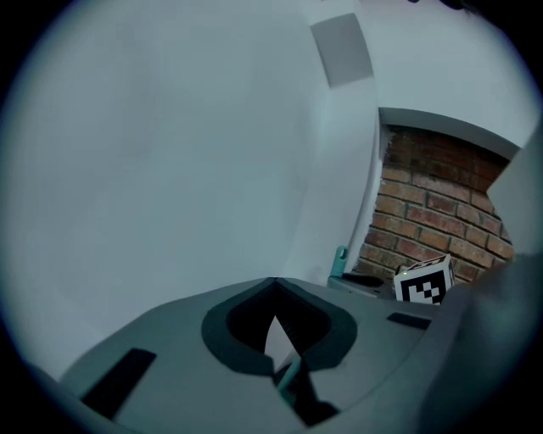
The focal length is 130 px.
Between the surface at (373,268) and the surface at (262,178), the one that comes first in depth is the surface at (262,178).
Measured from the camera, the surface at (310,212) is 34.4 cm away.
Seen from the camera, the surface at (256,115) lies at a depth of 18.2 cm.
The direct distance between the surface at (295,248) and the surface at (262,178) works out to 23.1 cm.
